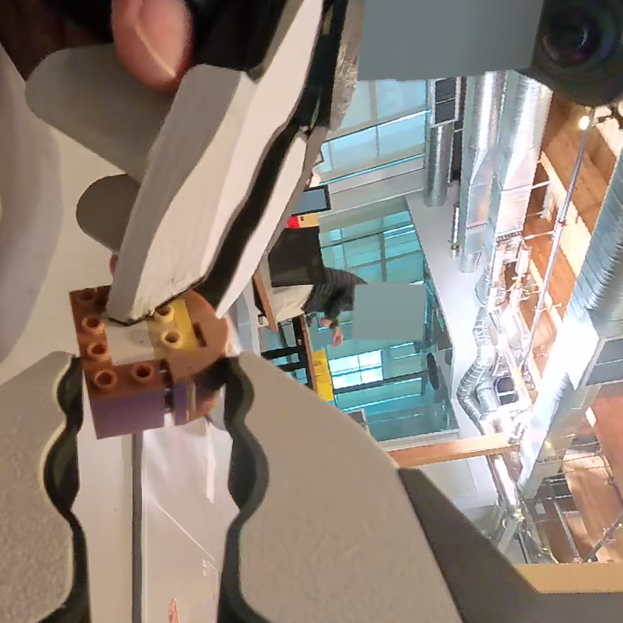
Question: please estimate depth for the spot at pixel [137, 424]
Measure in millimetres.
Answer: 128 mm or so.

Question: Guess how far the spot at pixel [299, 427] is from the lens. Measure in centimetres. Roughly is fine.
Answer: 10 cm, roughly.

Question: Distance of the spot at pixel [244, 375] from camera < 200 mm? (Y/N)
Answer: Y

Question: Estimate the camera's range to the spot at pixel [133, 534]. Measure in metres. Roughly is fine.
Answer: Around 0.23 m.

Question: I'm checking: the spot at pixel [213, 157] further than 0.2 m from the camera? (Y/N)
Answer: N

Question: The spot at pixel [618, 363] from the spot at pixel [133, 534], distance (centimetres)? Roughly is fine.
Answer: It comes to 505 cm.

